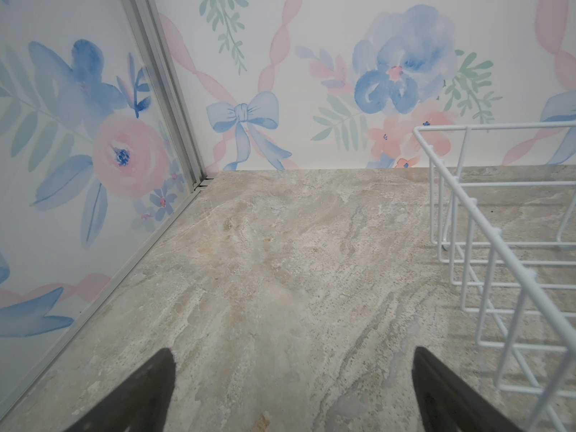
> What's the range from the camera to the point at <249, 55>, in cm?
about 41 cm
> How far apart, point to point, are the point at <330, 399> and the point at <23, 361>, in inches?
about 13 in
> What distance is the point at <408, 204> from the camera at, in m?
about 0.34 m
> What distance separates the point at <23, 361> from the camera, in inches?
about 10 in
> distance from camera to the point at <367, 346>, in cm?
about 19 cm
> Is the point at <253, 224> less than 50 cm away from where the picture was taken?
yep
